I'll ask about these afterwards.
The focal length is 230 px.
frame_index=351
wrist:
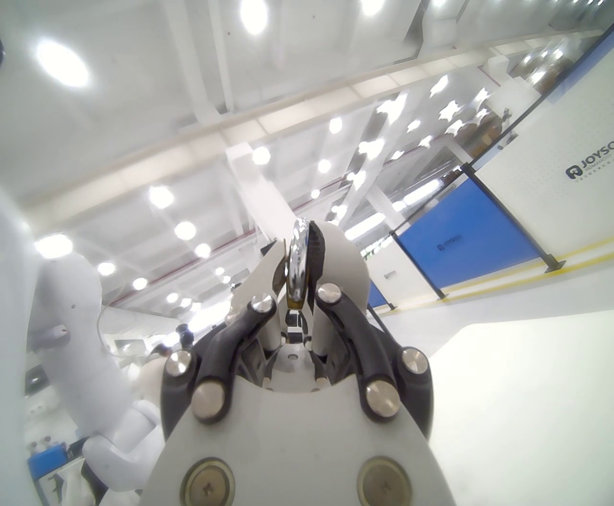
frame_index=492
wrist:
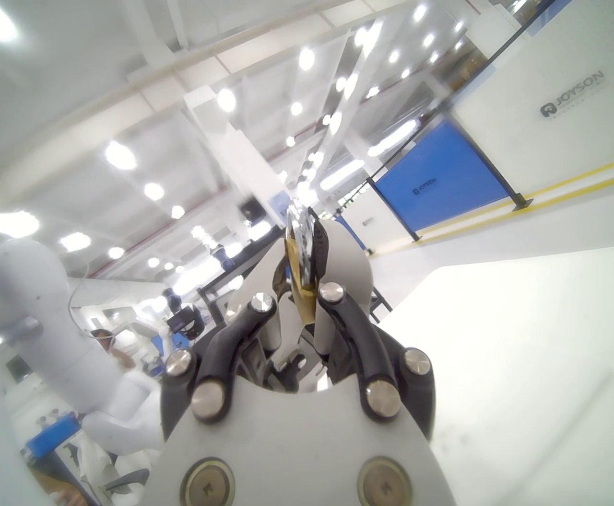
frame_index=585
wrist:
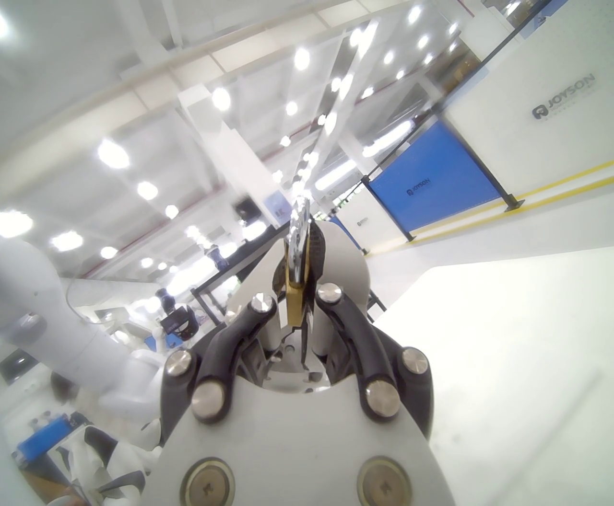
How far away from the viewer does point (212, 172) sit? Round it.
413 cm or so.

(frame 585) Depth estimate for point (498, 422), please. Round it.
That's 24 cm.

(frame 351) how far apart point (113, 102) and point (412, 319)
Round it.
~448 cm

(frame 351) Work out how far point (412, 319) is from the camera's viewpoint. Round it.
It's 348 cm away.

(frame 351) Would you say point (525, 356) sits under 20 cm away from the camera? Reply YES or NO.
NO

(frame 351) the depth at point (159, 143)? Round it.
I'd estimate 243 cm.

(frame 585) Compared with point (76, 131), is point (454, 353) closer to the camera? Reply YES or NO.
YES

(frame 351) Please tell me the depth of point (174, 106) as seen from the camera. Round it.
It's about 239 cm away.

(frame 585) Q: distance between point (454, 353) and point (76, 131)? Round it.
I get 303 cm.

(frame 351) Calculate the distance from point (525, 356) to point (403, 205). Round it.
About 561 cm apart.

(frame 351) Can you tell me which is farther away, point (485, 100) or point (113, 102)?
That would be point (485, 100).

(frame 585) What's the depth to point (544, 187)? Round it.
It's roughly 173 cm from the lens.

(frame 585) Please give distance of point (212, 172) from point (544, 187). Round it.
That's roughly 440 cm.

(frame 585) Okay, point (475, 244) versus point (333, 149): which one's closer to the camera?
Point (475, 244), I think.

